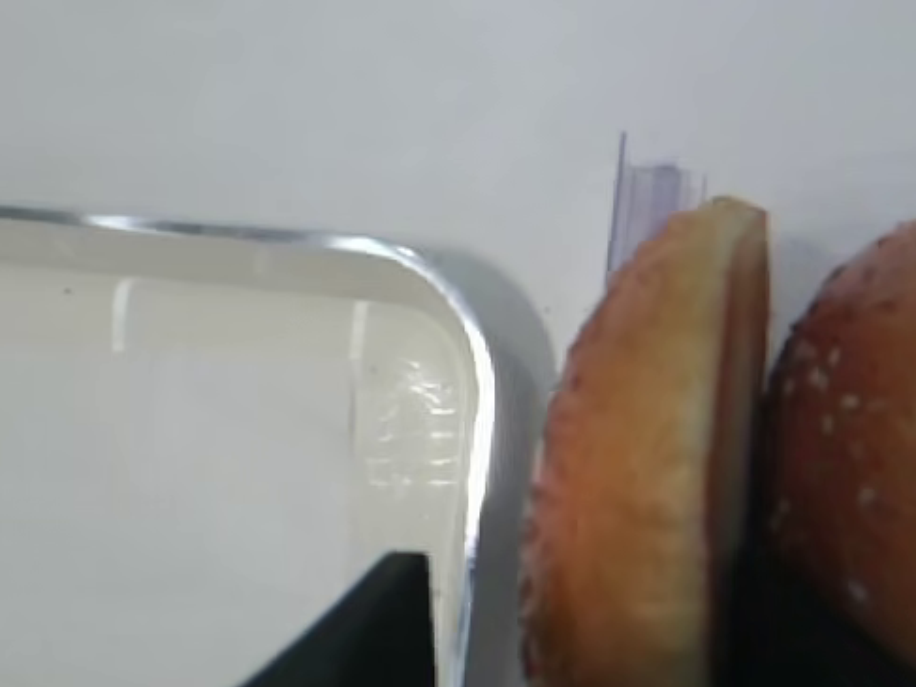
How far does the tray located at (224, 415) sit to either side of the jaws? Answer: 3.1 inches to the left to line up with the tray located at (224, 415).
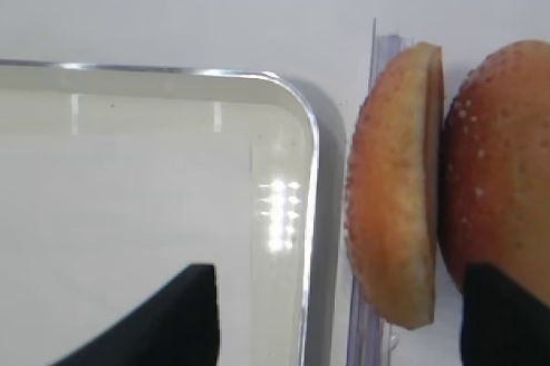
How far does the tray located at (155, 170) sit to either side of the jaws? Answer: 3.4 inches to the left to line up with the tray located at (155, 170).
